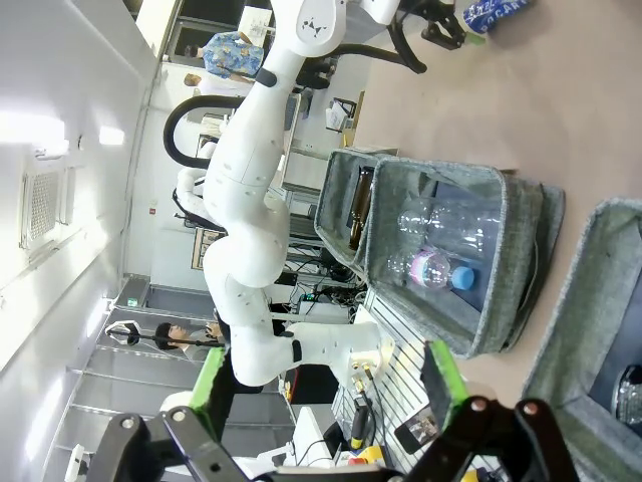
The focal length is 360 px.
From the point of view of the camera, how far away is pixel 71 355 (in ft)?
9.873

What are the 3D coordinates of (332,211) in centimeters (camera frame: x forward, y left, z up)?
(93.8, -2.8, 9.2)

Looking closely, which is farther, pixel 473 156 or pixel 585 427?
pixel 473 156

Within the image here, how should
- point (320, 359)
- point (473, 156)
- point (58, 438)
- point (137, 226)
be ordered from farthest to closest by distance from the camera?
1. point (137, 226)
2. point (58, 438)
3. point (320, 359)
4. point (473, 156)

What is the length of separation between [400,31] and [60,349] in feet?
12.292

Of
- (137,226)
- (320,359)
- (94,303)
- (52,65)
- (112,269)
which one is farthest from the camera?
(137,226)

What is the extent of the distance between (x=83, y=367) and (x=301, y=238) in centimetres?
291.4

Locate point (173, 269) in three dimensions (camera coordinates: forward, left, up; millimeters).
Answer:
(5553, 2428, -373)

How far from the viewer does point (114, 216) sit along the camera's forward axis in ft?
14.143

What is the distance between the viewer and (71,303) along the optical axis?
120.57 inches

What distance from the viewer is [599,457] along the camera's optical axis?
8.44 inches

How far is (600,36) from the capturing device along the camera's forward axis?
288 mm

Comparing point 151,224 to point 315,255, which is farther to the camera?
point 151,224

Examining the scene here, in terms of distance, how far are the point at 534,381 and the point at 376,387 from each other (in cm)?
68.9

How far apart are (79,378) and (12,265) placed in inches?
68.33

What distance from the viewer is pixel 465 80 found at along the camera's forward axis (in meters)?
0.545

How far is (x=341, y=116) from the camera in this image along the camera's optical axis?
2.564 metres

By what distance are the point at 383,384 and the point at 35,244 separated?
2.782 metres

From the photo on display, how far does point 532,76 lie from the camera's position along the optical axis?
40.4cm

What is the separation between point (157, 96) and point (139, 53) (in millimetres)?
960

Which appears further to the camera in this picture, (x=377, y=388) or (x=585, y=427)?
(x=377, y=388)

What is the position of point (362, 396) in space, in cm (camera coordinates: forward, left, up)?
(89.0, -10.7, -39.2)

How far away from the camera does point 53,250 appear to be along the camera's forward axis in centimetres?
256.8
